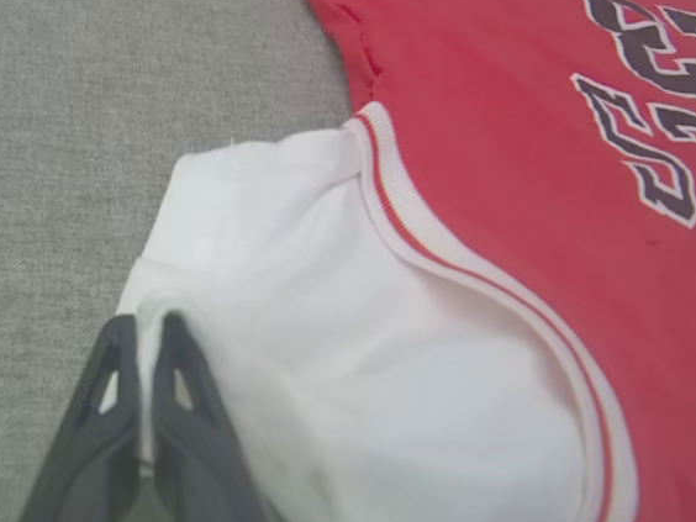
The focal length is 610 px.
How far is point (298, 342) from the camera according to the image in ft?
0.45

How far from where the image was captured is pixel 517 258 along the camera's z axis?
0.18m

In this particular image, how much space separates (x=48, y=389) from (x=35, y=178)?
0.194ft

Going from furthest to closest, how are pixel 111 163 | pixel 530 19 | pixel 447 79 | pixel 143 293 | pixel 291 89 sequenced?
pixel 530 19 → pixel 447 79 → pixel 291 89 → pixel 111 163 → pixel 143 293

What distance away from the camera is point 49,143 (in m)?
0.15

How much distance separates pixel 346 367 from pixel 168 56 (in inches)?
4.66

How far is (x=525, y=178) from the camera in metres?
0.21

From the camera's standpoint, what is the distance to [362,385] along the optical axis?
13.7 centimetres

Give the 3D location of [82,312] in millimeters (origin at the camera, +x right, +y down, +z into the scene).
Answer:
(-60, 12, 128)

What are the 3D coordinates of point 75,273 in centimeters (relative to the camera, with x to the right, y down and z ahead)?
(-6.3, 0.3, 13.3)

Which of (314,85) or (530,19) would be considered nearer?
(314,85)

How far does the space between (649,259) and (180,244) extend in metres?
0.14

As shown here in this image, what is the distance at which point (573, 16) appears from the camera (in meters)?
0.30

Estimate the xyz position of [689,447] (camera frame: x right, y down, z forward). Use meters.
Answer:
(0.081, 0.046, 0.171)

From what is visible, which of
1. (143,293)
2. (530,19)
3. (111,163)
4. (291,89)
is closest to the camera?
(143,293)

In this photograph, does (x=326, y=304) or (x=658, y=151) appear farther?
(x=658, y=151)

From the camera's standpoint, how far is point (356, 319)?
14.9 centimetres

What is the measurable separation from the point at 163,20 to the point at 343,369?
13.9cm

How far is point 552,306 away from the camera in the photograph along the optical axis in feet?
0.58

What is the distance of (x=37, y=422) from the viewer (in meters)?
0.11

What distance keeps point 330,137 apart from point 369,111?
0.068 ft

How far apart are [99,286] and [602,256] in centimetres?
14.6
